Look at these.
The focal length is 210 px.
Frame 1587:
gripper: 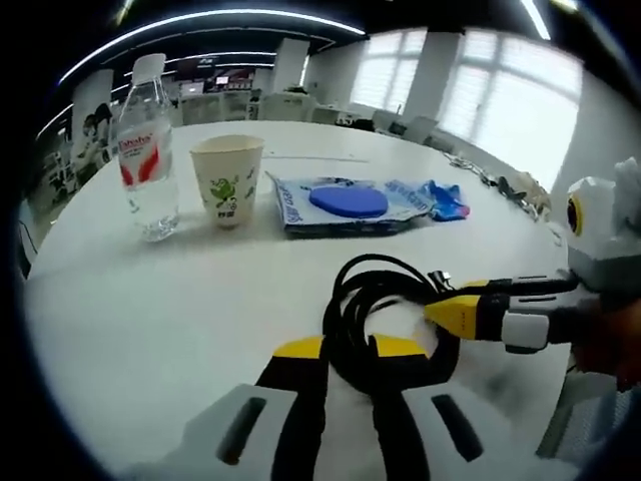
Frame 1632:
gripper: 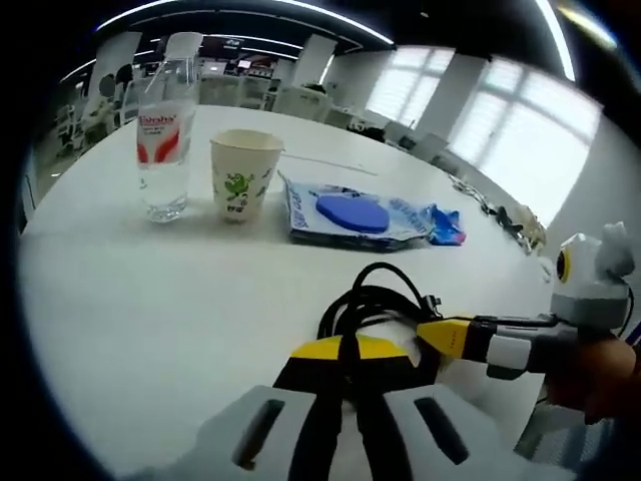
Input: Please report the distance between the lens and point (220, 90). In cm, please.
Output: 116.9cm.
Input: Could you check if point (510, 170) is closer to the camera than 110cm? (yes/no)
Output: No.
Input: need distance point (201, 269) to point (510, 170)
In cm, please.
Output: 263.1cm.
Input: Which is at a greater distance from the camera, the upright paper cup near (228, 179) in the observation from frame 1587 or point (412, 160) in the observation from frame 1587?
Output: Point (412, 160) in the observation from frame 1587.
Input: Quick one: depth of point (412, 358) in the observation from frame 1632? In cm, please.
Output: 15.5cm.
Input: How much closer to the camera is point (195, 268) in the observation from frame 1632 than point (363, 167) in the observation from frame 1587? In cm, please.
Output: 30.1cm.
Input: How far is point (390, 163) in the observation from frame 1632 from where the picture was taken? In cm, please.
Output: 69.7cm.
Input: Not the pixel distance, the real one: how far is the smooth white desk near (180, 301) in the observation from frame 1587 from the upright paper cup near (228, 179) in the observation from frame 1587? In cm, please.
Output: 10.7cm.
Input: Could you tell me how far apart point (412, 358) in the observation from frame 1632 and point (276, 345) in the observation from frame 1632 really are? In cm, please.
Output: 11.0cm.
